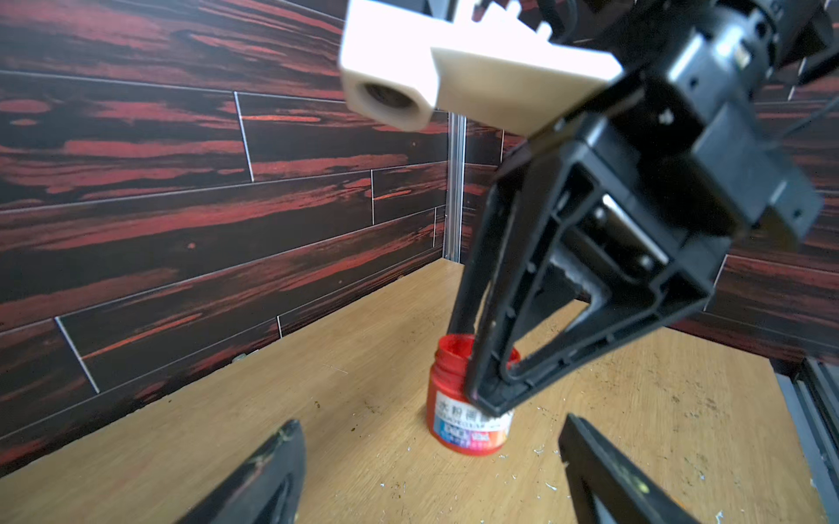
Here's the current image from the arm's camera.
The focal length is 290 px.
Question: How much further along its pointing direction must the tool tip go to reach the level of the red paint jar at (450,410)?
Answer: 0.9 centimeters

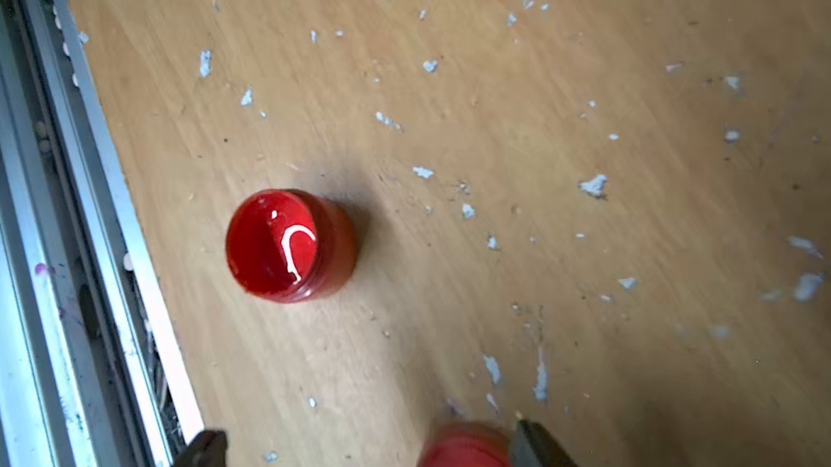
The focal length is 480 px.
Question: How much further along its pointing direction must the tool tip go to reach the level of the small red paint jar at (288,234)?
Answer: 6.6 centimeters

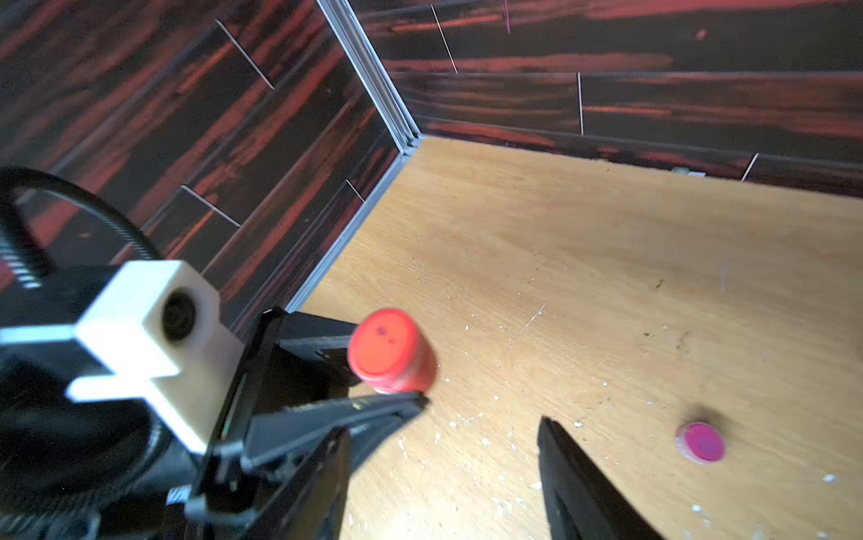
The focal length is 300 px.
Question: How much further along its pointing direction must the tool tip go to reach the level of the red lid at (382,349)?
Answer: 4.2 centimeters

